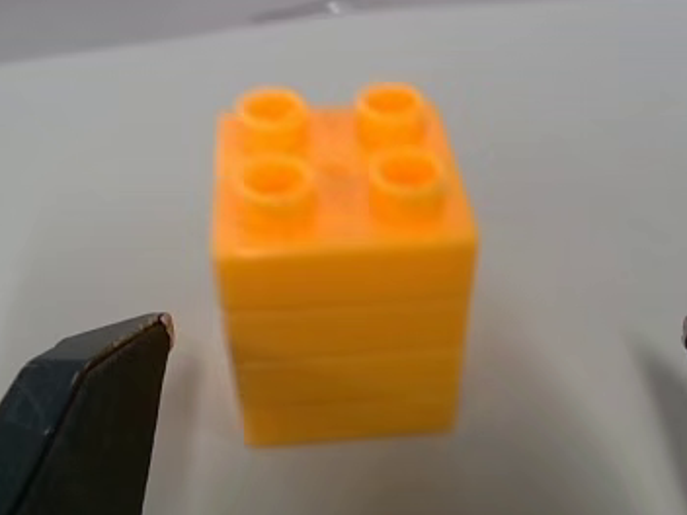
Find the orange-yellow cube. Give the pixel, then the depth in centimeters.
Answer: (340,264), 9.3 cm
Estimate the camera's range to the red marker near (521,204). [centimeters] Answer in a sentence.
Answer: I can't find the red marker in this picture.
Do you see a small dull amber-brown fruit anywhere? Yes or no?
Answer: No.
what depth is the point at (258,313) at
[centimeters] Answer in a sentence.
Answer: In camera coordinates, the point at (258,313) has a depth of 9.7 cm.
